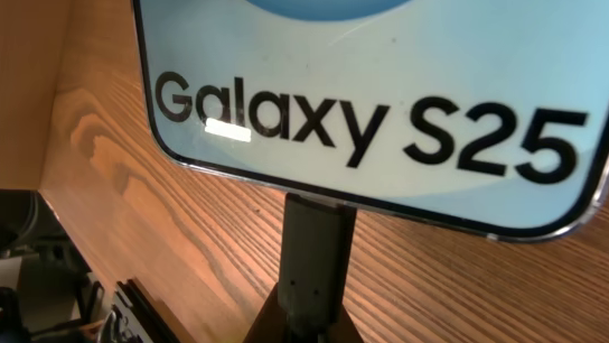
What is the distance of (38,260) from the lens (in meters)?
2.064

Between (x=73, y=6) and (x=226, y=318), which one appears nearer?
(x=226, y=318)

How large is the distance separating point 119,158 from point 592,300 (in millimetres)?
506

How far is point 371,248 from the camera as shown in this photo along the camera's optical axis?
249 mm

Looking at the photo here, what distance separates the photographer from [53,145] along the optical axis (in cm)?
65.5

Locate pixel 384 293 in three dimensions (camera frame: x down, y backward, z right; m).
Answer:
(0.081, -0.242, 0.053)

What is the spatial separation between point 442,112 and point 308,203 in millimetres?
29

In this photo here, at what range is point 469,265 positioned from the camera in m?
0.209

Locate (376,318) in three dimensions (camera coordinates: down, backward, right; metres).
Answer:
(0.099, -0.245, 0.049)

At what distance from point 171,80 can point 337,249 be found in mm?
42

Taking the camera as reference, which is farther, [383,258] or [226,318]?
[226,318]

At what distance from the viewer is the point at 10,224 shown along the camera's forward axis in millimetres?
1513

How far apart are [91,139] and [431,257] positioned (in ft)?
1.728

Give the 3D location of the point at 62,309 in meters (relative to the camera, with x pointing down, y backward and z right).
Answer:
(0.839, -2.196, -1.470)

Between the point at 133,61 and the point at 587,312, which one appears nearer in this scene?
the point at 587,312

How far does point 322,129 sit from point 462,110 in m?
0.019

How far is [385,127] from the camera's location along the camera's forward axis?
48mm

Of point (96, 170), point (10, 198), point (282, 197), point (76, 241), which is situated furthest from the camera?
point (10, 198)

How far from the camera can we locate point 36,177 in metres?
0.685

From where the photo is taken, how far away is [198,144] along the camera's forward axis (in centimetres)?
6.4

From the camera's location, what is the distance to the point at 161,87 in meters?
0.064

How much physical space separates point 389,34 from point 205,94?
31 mm

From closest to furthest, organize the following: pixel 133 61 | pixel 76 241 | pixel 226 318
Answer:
pixel 226 318
pixel 133 61
pixel 76 241
